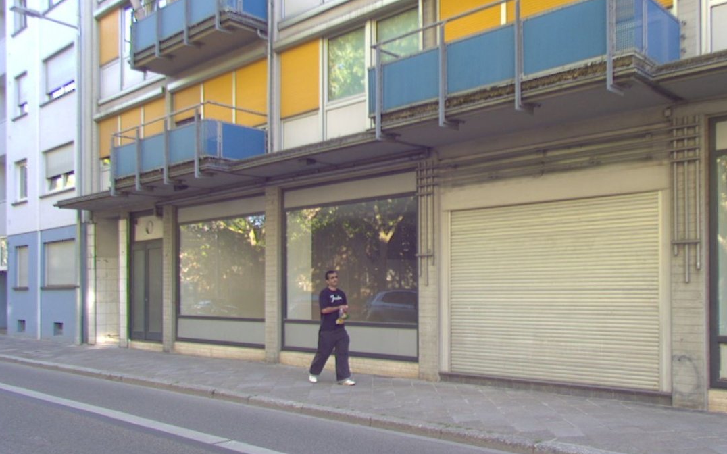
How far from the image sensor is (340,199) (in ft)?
39.9

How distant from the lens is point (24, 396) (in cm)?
1054

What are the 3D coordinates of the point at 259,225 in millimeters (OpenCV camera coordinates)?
(-2405, -27, 15895)

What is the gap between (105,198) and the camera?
1644 cm

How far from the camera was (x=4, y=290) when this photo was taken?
25.9 meters

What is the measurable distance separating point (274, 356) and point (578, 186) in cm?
692

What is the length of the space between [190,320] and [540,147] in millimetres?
9573

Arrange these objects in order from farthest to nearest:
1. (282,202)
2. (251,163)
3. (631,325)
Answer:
1. (282,202)
2. (251,163)
3. (631,325)

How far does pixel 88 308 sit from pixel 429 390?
41.7 feet

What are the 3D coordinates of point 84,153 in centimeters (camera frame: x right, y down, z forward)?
(-776, -195, 1958)

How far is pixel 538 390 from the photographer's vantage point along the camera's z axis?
29.5ft

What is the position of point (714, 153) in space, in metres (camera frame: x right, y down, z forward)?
(4.07, -0.83, 7.65)

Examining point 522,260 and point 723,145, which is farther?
point 522,260

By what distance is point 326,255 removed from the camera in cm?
1940

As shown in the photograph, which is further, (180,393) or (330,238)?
(330,238)

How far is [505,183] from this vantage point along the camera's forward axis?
381 inches

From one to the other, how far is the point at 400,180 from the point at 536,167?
2.64 meters

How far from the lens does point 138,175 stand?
47.0 feet

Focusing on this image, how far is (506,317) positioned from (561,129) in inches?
104

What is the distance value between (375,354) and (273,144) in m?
4.69

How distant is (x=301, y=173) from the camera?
12766 millimetres

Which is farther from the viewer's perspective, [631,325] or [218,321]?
[218,321]

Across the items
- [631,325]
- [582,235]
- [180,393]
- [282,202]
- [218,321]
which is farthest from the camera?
[218,321]
